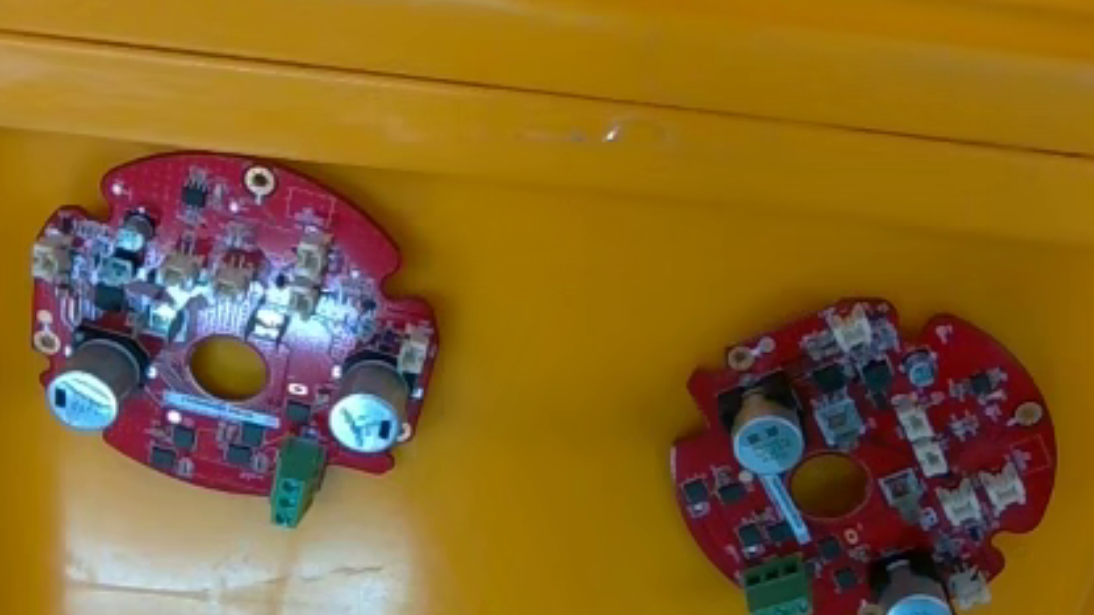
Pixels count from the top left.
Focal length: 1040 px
When carrying the green connector block seen at (769, 592) past obstacles, does the arm need more clearance than with the circuit board seen at (945, 442)?
A) no
B) yes
Answer: A) no
If you moved each item into the custom-cut foam slot meant for the other, which would refuse to go in, the green connector block seen at (769, 592) or the circuit board seen at (945, 442)?
A) the green connector block
B) the circuit board
Answer: B) the circuit board
With 12 o'clock as straight ahead, which is closer to the direction of the circuit board seen at (945, 442) for a viewer in front of the camera looking back at it: 3 o'clock or 9 o'clock?
A) 9 o'clock
B) 3 o'clock
Answer: A) 9 o'clock
